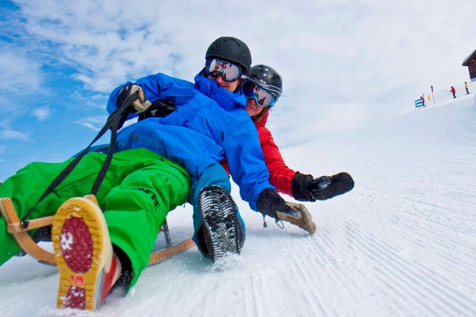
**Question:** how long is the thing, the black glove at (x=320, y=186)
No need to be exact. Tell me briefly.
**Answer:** Around 1 ft, longest side.

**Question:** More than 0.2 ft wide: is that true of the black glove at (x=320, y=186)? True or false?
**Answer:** True

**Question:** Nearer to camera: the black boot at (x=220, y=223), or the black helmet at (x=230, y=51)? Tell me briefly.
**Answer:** Closer: the black boot

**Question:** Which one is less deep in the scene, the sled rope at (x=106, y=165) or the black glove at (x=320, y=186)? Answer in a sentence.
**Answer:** The sled rope is closest.

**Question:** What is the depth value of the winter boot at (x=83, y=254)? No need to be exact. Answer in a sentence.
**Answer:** Its depth is about 3 ft.

